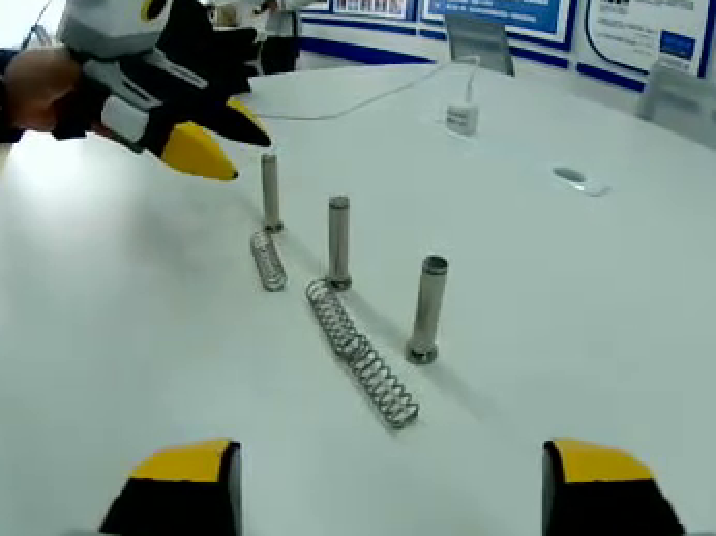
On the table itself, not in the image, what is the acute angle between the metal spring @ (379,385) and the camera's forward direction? 28°
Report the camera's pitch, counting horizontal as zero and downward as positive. 34°
